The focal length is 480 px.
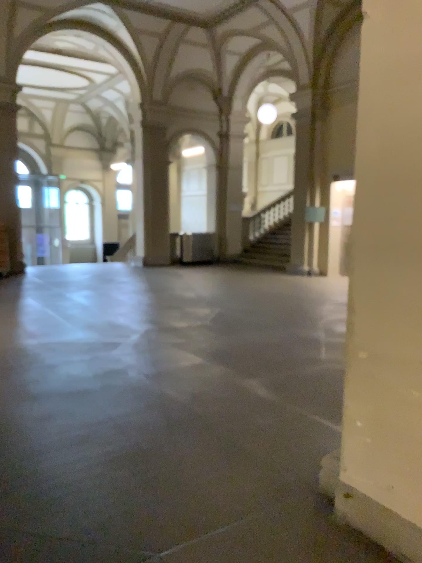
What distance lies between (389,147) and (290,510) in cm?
189

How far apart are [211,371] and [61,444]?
182 cm

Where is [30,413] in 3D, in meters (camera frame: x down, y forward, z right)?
(1.04, 3.70, -1.41)

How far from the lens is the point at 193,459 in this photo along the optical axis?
120 inches

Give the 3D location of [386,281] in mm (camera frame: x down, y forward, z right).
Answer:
(7, 2123, 781)

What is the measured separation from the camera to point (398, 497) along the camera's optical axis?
7.05 feet

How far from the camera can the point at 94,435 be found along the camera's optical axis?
334cm

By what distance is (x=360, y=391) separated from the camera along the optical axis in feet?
7.53

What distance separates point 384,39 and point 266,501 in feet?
7.75

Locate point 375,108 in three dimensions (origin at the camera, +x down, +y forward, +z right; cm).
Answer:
(-77, 212, 73)

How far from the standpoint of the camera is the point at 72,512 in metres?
2.49

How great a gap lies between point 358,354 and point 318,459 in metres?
1.08

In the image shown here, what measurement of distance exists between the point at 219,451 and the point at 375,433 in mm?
1244

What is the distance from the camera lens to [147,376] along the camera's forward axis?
15.0ft

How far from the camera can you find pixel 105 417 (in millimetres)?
3637

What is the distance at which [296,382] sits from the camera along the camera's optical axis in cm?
443

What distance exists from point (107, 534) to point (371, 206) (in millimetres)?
2014

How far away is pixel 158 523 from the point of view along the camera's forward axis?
241cm
